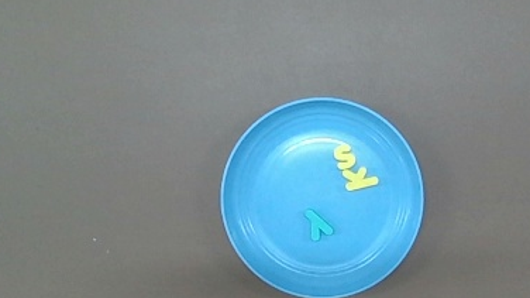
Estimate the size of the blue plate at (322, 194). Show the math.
True span: about 19.6 cm
Edge pixels: (251, 126), (393, 269)
Span in pixels = sqrt((393 - 251)^2 + (269 - 126)^2) = 202 px
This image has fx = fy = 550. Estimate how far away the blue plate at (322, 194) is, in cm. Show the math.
Depth = focal length * true span / span in pixels = 550 * 19.6 / 202 = 53.4 cm
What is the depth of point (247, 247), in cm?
53.9
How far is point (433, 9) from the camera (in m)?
0.534
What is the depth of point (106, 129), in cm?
54.5
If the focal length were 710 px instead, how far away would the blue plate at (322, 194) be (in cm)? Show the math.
Depth = focal length * true span / span in pixels = 710 * 19.6 / 202 = 68.9 cm
